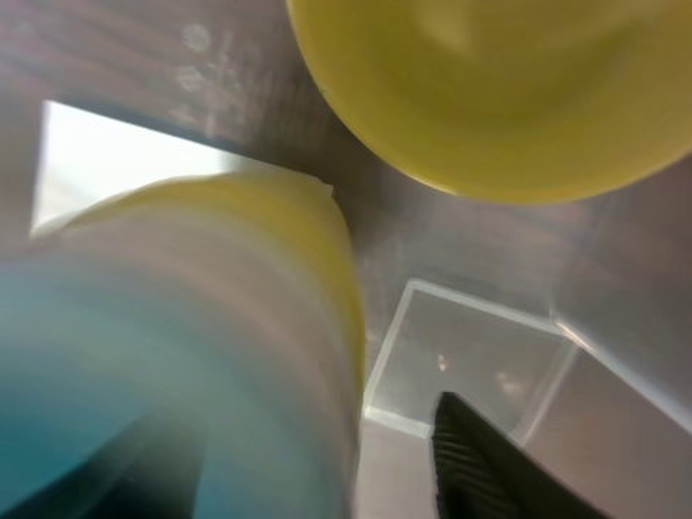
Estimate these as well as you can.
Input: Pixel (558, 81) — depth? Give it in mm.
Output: 161 mm.
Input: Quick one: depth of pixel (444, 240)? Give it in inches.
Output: 7.7 in.
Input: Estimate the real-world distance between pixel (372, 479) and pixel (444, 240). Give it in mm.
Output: 127 mm.
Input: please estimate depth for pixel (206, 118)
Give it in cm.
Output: 18.3 cm.
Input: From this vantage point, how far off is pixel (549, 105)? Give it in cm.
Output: 16.1 cm.
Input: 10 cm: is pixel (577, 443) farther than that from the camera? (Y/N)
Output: Y.
